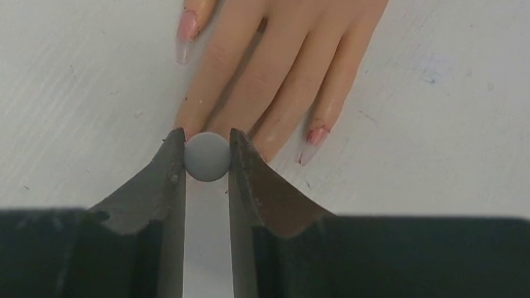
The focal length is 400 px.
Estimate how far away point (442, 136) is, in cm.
18.8
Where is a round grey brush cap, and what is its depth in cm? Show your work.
Location: (207, 149)
Edge pixels: (206, 133), (206, 181)
Size in pixels = 181 - 133 = 48 px
Physical size ≈ 1.5 cm
Distance from the camera = focal length · physical size / size in pixels = 400 · 1.5 / 48 = 12.5 cm
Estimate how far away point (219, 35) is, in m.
0.17
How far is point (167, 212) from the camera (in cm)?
7.7
